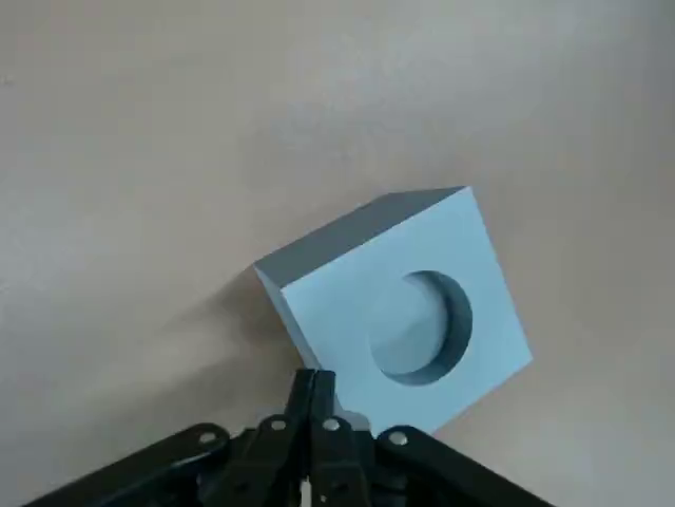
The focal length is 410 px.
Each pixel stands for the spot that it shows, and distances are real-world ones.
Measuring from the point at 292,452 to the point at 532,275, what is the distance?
0.229 meters

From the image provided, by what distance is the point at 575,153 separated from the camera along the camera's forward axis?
0.277 meters

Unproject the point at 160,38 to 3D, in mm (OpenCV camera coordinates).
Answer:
(-86, -106, 194)

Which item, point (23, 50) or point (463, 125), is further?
point (463, 125)

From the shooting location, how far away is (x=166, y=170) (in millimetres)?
203

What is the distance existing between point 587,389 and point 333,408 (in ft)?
0.890

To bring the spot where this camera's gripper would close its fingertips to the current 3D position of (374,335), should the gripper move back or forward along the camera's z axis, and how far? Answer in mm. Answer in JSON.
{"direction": "forward", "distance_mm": 20}

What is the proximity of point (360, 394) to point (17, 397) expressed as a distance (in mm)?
167

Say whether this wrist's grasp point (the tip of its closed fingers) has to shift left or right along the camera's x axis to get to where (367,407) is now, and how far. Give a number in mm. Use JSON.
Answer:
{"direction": "right", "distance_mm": 20}

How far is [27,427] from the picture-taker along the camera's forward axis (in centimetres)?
19.9

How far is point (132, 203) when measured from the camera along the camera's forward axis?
20.0cm

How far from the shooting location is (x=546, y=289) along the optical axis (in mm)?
284

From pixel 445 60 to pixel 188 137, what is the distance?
6.04 inches

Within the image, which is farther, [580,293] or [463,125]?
[580,293]

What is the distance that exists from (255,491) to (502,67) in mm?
266

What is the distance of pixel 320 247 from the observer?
185mm

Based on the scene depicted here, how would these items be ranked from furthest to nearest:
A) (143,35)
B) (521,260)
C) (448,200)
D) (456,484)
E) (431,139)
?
(521,260) > (431,139) > (143,35) > (448,200) > (456,484)

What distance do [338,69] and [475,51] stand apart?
0.089 m

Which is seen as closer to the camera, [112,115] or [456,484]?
[456,484]

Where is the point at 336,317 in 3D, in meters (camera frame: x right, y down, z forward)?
(-0.001, 0.022, 0.158)

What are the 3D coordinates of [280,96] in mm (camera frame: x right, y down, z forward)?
(-31, -85, 214)

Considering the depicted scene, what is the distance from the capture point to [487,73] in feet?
0.817

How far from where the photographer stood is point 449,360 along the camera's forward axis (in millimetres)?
181

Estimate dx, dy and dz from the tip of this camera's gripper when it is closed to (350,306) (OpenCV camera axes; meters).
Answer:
(0.013, -0.032, 0.003)

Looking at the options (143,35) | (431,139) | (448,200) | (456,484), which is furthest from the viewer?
(431,139)

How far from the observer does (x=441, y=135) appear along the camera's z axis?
0.804ft

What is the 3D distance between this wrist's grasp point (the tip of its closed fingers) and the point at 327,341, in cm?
1.9
